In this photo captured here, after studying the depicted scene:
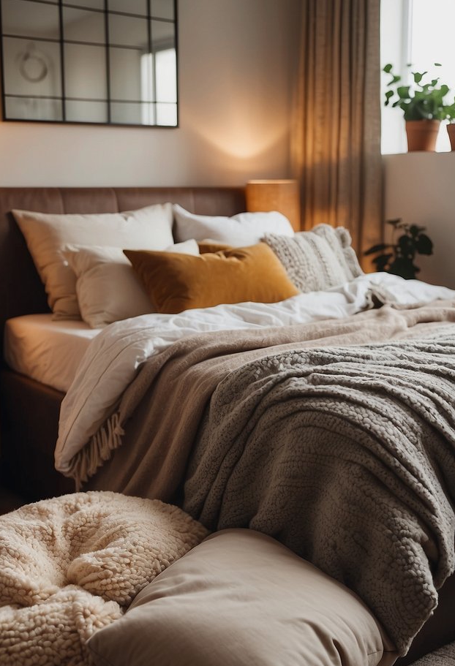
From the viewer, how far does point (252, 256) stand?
3.28m

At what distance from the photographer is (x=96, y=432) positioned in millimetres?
2474

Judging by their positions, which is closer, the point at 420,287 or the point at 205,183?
the point at 420,287

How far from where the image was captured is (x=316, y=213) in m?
4.57

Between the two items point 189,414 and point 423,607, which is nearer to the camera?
point 423,607

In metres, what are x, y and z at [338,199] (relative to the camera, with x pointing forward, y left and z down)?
(4.42, -0.60, -0.72)

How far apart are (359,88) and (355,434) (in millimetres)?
2938

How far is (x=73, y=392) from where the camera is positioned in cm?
258

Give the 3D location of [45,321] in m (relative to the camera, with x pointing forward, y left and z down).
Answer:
(3.24, 0.73, -0.05)

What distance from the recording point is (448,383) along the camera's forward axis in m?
2.05

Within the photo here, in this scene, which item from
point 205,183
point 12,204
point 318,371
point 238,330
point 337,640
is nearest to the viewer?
point 337,640

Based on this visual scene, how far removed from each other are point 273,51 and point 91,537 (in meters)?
3.28

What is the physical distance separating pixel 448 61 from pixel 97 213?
210 cm

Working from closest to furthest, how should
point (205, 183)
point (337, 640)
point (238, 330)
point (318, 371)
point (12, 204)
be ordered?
point (337, 640) → point (318, 371) → point (238, 330) → point (12, 204) → point (205, 183)

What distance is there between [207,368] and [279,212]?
2.07 meters

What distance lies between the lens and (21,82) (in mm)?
3497

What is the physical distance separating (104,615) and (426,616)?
672mm

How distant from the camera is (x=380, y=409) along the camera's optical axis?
1.85 m

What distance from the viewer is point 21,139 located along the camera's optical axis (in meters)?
3.54

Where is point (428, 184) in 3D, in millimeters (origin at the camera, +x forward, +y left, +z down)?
(4184, -1019, -753)

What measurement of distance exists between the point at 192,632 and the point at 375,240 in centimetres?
316

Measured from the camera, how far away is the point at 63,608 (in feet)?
5.59
